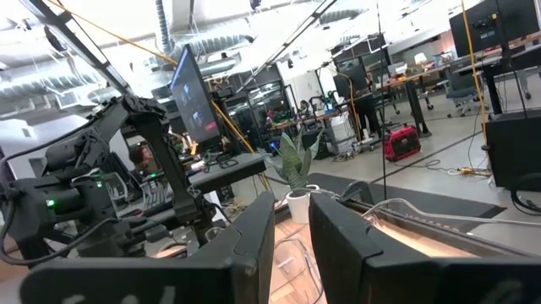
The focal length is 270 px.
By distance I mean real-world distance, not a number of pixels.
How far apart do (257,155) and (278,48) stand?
14.026 feet

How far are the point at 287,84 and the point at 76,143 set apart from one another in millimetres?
5147

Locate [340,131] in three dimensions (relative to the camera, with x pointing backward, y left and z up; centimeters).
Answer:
(-479.4, -125.8, 38.3)

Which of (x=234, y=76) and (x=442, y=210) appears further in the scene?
(x=234, y=76)

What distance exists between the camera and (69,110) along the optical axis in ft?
15.546

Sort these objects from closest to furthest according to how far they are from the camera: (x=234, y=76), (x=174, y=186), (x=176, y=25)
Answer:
(x=174, y=186)
(x=176, y=25)
(x=234, y=76)

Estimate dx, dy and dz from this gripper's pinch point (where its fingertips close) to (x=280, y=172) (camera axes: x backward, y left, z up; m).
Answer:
(-0.644, -0.022, -0.035)

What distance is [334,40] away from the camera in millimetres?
5265

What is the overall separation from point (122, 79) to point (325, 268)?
14.324 feet

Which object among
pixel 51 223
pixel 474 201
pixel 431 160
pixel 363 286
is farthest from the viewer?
pixel 431 160

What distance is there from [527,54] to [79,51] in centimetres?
402.7

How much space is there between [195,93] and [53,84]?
4.125 meters

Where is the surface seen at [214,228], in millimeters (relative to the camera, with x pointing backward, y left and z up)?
(-748, 147, -206)

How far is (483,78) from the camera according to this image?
2.614 metres

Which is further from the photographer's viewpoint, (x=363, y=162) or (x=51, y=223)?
(x=363, y=162)

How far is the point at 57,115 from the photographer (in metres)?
4.680

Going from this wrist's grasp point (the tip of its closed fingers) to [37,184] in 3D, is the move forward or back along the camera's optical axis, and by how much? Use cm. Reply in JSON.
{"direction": "forward", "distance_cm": 24.8}

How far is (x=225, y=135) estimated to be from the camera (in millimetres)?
1156

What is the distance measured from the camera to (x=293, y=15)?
4719 millimetres

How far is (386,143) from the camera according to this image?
364.4 centimetres

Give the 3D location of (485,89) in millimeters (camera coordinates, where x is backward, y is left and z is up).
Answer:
(-2835, -2275, 662)

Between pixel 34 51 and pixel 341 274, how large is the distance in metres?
4.945

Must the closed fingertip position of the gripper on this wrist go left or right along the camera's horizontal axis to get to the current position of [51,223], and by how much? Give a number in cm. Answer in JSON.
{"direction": "left", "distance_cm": 30.0}

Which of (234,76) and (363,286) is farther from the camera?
(234,76)

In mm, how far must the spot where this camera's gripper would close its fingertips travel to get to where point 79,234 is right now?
447

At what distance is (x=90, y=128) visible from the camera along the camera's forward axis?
445 millimetres

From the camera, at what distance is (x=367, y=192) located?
76.7 cm
